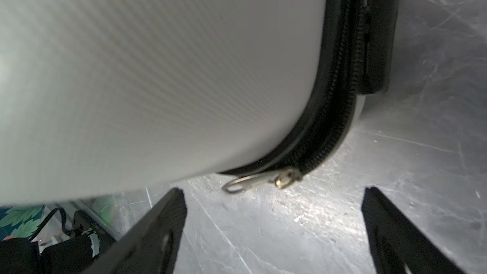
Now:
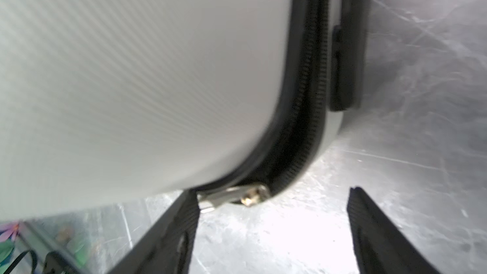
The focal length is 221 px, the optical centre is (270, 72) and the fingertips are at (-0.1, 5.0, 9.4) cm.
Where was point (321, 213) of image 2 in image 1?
[334, 188]
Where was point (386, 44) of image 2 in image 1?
[410, 26]
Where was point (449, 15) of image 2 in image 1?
out of view
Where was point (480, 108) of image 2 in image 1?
out of view
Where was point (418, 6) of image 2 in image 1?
out of view
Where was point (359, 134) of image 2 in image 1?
[377, 116]
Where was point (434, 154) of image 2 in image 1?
[451, 138]
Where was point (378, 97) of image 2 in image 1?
[397, 81]
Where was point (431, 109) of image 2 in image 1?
[452, 93]
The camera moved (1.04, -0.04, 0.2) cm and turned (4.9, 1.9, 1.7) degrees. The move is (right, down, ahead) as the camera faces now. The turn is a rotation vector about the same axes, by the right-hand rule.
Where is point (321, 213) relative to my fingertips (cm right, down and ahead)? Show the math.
In image 1: (334, 188)
Lens distortion: small
Corrected for the turn = (334, 188) rotated by (-4.9, -1.9, -1.7) degrees = (333, 210)
Parallax in x = 333 − 321 = 12 px
Pixels from centre = 333 − 270 = 63 px
Depth = (focal length × move right − pixels from centre × move ahead) / parallax = (221 × 1.04 − 63 × 0.2) / 12 = (229.84 − 12.6) / 12 = 217.24 / 12 = 18.1 cm
Right of the camera ≈ 4.2 cm
Down from the camera ≈ 10.9 cm
From the fingertips = (right, down, depth) − fingertips = (4.2, 10.9, 18.1) − (-0.1, 5.0, 9.4) = (4.3, 5.9, 8.7) cm
Between the fingers? no
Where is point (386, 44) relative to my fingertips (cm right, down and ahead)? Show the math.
In image 1: (410, 26)
Lens distortion: small
Corrected for the turn = (410, 26) rotated by (-4.9, -1.9, -1.7) degrees = (397, 42)
Parallax in x = 397 − 386 = 11 px
Pixels from centre = 397 − 270 = 127 px
Depth = (focal length × move right − pixels from centre × move ahead) / parallax = (221 × 1.04 − 127 × 0.2) / 11 = (229.84 − 25.4) / 11 = 204.44 / 11 = 18.6 cm
Right of the camera ≈ 9.7 cm
Down from the camera ≈ -2.2 cm
From the fingertips = (right, down, depth) − fingertips = (9.7, -2.2, 18.6) − (-0.1, 5.0, 9.4) = (9.8, -7.2, 9.2) cm
Between the fingers? no
